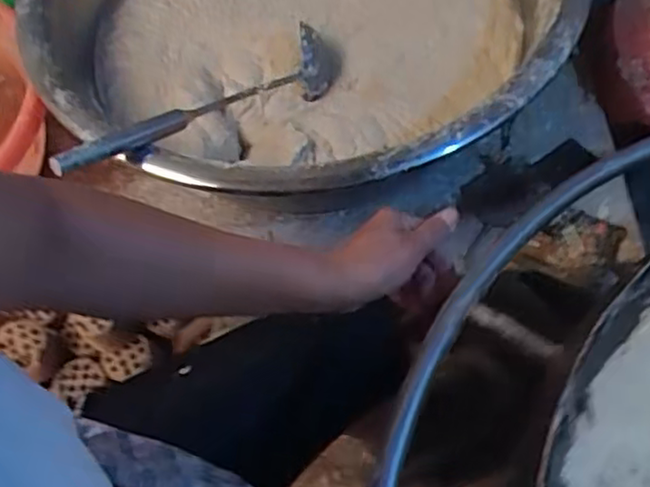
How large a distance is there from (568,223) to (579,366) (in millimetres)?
310

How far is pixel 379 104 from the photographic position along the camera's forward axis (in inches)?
28.80

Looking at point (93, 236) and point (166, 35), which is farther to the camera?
point (166, 35)

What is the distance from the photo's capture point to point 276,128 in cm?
78.4

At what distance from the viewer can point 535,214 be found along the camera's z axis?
0.551 metres

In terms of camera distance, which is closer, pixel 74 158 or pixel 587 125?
pixel 74 158

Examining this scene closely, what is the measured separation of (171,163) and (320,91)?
0.779 ft

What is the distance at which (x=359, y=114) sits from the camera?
74.3 cm

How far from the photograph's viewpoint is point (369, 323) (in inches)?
27.14

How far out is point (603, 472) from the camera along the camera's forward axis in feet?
1.390

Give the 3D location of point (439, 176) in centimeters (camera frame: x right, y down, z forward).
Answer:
(13.6, -7.9, 80.8)

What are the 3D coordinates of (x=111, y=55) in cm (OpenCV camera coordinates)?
(-26.3, -23.0, 84.1)

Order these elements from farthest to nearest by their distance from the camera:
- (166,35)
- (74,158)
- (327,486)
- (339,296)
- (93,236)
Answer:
(327,486)
(166,35)
(74,158)
(339,296)
(93,236)

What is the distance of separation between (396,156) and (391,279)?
12.9 centimetres

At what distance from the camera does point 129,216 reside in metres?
0.466

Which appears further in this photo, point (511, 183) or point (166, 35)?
point (166, 35)

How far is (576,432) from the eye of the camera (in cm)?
43.9

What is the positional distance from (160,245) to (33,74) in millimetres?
352

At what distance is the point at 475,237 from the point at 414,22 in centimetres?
28.7

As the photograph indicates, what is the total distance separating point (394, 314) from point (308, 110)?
25.6cm

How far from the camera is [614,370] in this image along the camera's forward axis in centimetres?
45.6

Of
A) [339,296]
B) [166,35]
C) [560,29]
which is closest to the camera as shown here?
[339,296]

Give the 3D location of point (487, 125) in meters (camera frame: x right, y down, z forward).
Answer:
(0.146, -0.106, 0.615)
